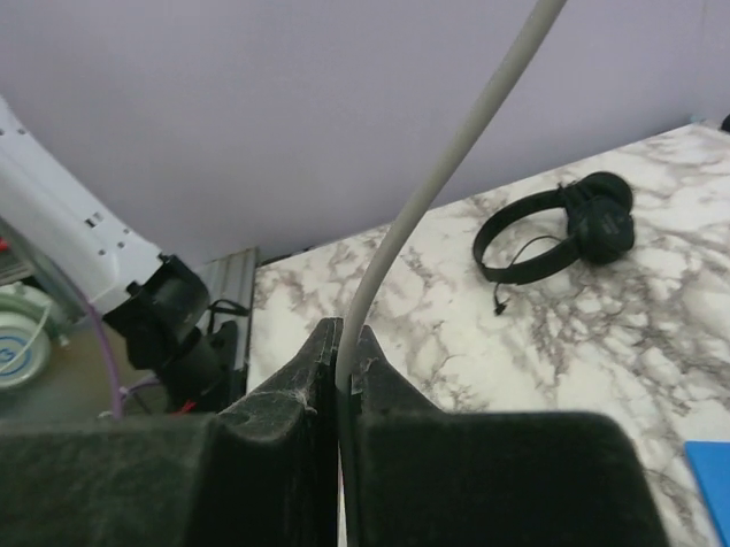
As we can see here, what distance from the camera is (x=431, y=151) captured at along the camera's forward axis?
69.6 cm

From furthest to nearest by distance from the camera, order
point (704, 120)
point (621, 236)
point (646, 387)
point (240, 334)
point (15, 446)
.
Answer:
point (704, 120)
point (240, 334)
point (621, 236)
point (646, 387)
point (15, 446)

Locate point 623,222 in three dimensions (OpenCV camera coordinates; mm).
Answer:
(273, -54, 469)

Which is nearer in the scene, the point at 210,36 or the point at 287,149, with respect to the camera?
the point at 210,36

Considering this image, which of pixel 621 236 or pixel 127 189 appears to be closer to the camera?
pixel 621 236

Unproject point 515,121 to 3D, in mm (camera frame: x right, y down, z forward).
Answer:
(232, -235, 691)

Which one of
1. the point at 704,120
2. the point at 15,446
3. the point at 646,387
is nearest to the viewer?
the point at 15,446

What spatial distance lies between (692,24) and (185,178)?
78.2 centimetres

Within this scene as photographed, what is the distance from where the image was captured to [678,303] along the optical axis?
1.341ft

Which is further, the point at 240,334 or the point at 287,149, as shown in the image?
the point at 287,149

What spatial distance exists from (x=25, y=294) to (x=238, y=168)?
347mm

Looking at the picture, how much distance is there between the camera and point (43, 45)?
55.2cm

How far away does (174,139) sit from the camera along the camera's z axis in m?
0.636

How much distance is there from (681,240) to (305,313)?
1.419 ft

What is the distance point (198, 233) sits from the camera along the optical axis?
71.6cm

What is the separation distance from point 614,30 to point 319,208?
506 mm

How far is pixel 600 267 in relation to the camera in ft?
1.570

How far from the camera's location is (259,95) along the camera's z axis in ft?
2.037

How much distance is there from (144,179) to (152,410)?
345 millimetres

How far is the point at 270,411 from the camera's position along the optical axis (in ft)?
0.256

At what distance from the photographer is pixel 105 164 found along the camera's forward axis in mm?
640

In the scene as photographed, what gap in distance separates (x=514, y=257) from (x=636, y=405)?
229 mm

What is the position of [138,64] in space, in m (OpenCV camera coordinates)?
(-0.292, -0.269, 0.580)
